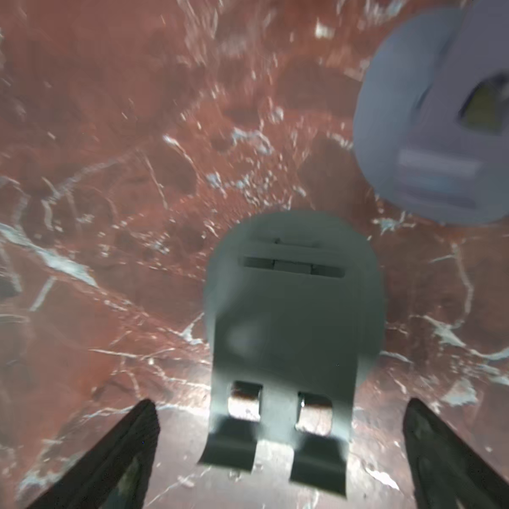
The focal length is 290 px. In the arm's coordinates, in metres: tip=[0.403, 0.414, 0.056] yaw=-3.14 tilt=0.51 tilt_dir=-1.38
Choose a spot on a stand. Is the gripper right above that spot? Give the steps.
Stand: at (291, 317)
Going straight down, the gripper lands at: (284, 387)
Offset right in the picture ≈ 0.003 m
Offset up in the picture ≈ 0.027 m
Picture right, in the arm's axes = (cos(yaw), sin(yaw)) = (cos(-3.14), sin(-3.14)) = (-1.000, -0.002)
Picture up, in the arm's axes = (-sin(yaw), cos(yaw)) = (0.002, -1.000)
Move = offset right · picture right + offset up · picture up = 0.003 · (-1.000, -0.002) + 0.027 · (0.002, -1.000) = (-0.003, -0.027) m
Goal = tip + move = (0.403, 0.414) + (-0.003, -0.027) = (0.400, 0.387) m
Distance to move = √((-0.003)² + (-0.027)²) = 0.027 m
Lined up (within 0.02 m)? 0.027 ≥ 0.02, so no
